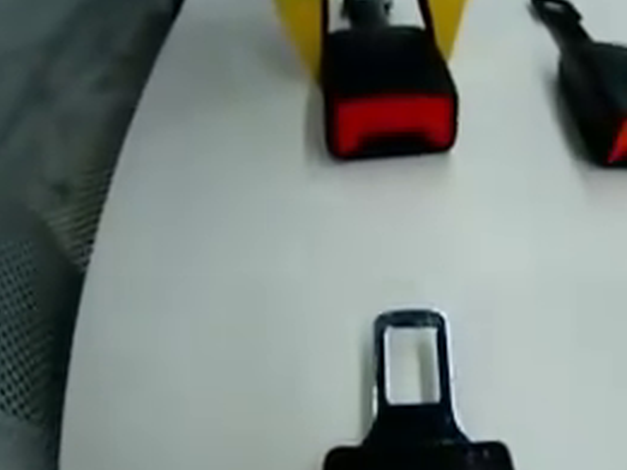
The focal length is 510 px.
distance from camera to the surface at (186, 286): 0.17 m
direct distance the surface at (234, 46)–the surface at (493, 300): 0.20 m
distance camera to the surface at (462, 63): 0.23 m
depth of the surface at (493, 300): 0.15 m
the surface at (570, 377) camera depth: 0.13 m
